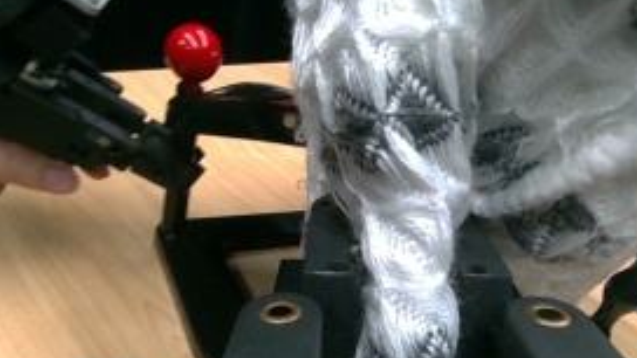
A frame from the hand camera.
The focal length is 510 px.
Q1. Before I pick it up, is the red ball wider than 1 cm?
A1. yes

